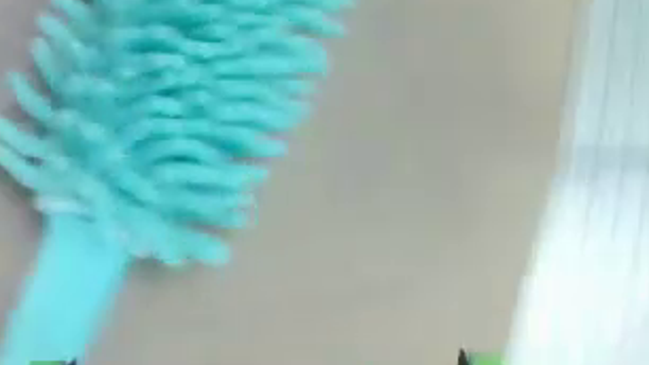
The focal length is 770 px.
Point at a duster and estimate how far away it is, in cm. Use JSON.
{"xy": [202, 3], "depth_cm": 33.2}
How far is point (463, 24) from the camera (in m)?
0.393
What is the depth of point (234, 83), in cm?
33.6
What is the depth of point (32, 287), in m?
0.303
